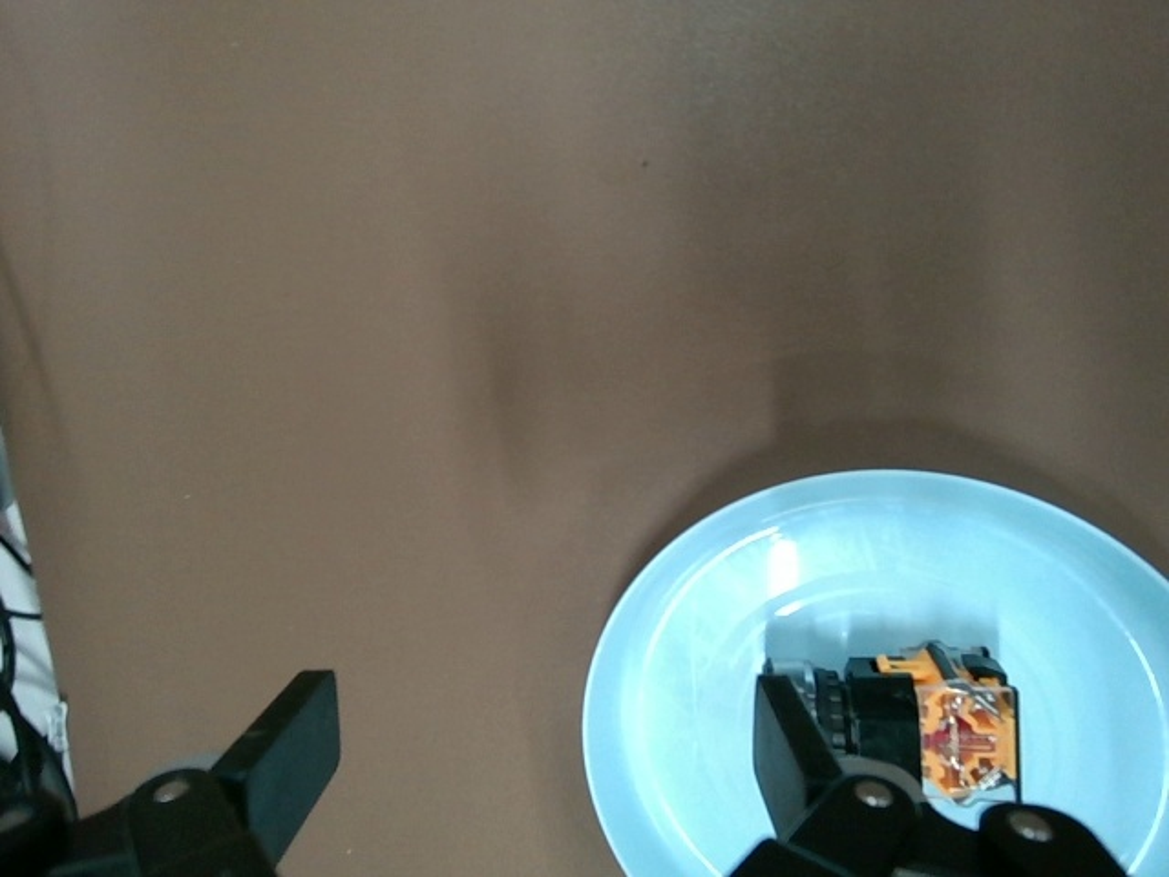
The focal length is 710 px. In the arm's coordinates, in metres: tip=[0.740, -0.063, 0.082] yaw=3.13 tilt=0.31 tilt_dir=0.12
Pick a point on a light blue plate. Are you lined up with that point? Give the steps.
Light blue plate: pixel (695, 622)
Spot straight below the gripper: (618, 617)
Offset right in the image ~ 0.022 m
Offset up in the image ~ -0.006 m
Image right, in the arm's axes = (cos(yaw), sin(yaw)) = (cos(3.13), sin(3.13)) = (-1.000, 0.012)
Image up, in the arm's axes = (-sin(yaw), cos(yaw)) = (-0.012, -1.000)
Move = offset right * image right + offset up * image up = 0.022 * (-1.000, 0.012) + (-0.006) * (-0.012, -1.000) = (-0.022, 0.006) m
New position = tip + move = (0.740, -0.063) + (-0.022, 0.006) = (0.718, -0.057) m
Length of the move = sqrt((-0.022)**2 + 0.006**2) = 0.023 m
Lined up (within 0.02 m)? 0.023 >= 0.02, so no
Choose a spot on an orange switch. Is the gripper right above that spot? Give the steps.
Orange switch: pixel (912, 715)
Spot straight below the gripper: (618, 617)
Offset right in the image ~ 0.086 m
Offset up in the image ~ -0.018 m
Image right, in the arm's axes = (cos(yaw), sin(yaw)) = (cos(3.13), sin(3.13)) = (-1.000, 0.012)
Image up, in the arm's axes = (-sin(yaw), cos(yaw)) = (-0.012, -1.000)
Move = offset right * image right + offset up * image up = 0.086 * (-1.000, 0.012) + (-0.018) * (-0.012, -1.000) = (-0.086, 0.019) m
New position = tip + move = (0.740, -0.063) + (-0.086, 0.019) = (0.654, -0.044) m
Length of the move = sqrt((-0.086)**2 + 0.019**2) = 0.088 m
Lined up (within 0.02 m)? 0.088 >= 0.02, so no
